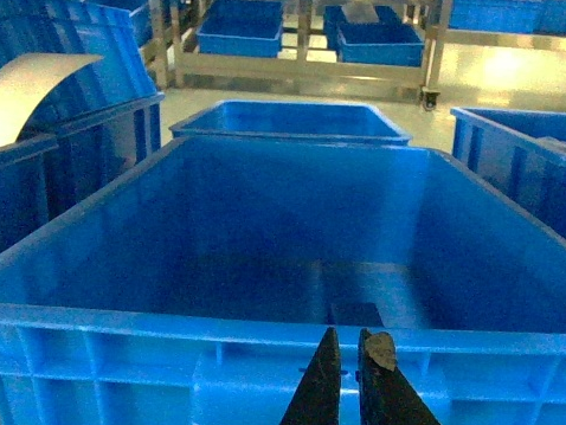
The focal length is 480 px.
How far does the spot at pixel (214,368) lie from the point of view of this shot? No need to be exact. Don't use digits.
nineteen centimetres
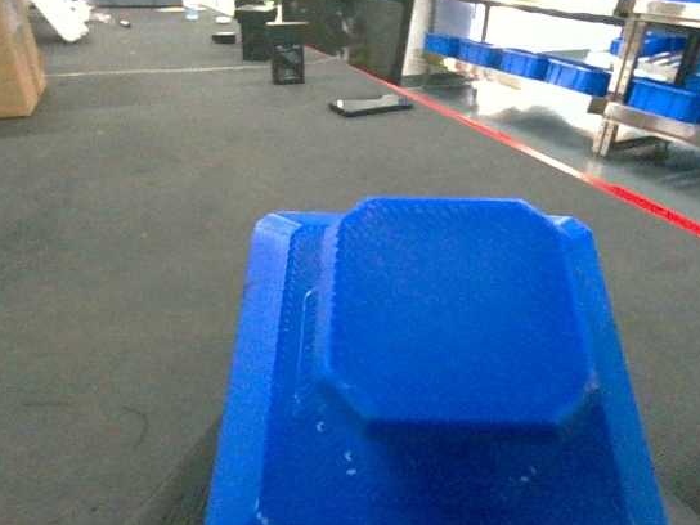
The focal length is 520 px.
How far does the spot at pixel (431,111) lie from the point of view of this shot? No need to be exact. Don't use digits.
one hundred seven centimetres
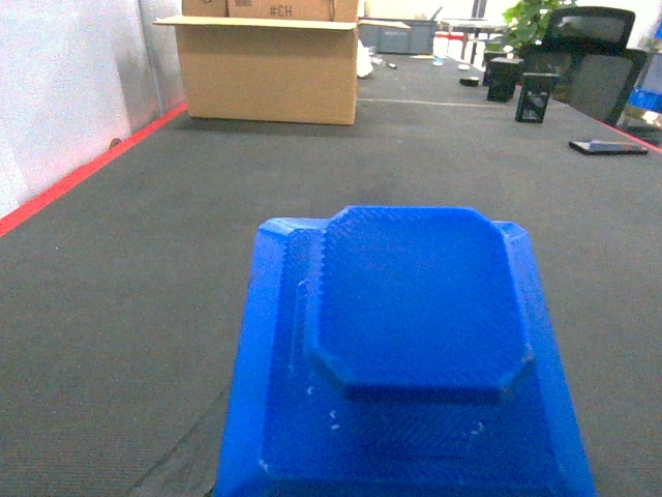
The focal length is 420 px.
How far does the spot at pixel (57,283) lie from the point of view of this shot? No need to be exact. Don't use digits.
forty-nine centimetres
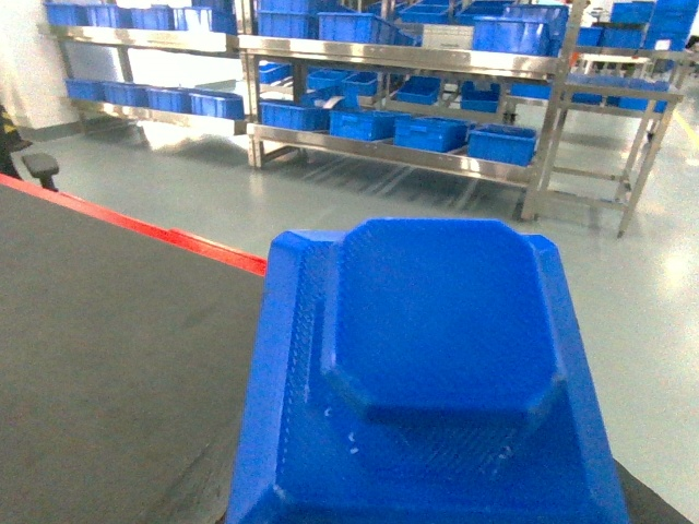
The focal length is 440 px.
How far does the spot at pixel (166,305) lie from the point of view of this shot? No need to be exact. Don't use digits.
forty-eight centimetres
